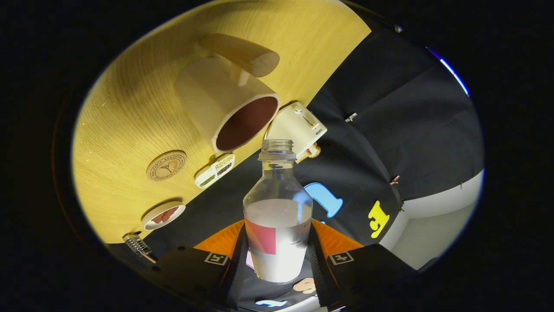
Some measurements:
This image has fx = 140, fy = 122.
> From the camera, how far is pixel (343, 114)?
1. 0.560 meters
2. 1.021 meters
2
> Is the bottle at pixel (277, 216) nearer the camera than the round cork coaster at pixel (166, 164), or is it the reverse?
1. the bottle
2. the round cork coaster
1
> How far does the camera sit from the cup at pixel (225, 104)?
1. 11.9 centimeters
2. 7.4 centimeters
2
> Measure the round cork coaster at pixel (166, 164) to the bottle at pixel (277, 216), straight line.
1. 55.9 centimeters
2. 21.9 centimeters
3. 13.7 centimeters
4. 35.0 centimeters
2
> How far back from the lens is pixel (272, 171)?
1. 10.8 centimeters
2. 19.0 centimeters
1
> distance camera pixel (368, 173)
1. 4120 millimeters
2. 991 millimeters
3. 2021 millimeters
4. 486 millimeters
2
